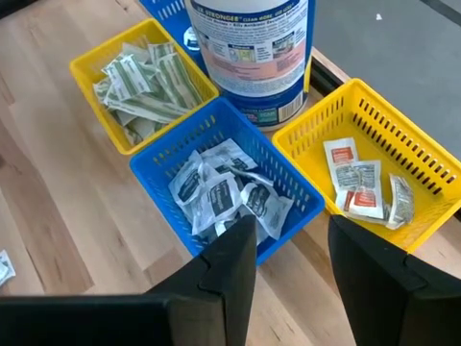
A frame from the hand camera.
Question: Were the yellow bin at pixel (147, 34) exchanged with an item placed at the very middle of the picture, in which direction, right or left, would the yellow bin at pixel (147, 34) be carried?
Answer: Right.

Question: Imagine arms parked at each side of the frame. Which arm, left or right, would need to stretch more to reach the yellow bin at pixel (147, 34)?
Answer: Right.

